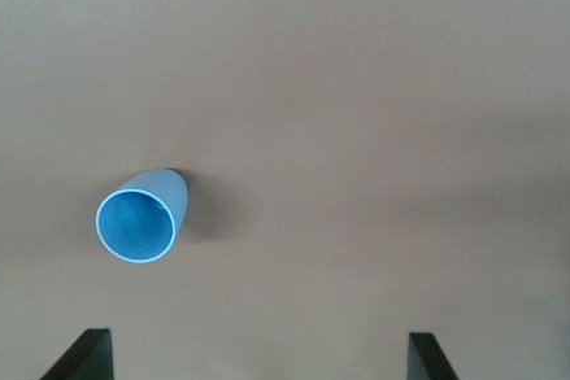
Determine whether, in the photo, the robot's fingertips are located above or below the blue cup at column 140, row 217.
Below

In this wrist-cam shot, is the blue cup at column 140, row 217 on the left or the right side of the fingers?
Left

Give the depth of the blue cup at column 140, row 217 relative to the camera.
Approx. 55.2 cm

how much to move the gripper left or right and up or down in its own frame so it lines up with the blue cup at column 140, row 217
Left: 15.8 cm, then down: 4.7 cm

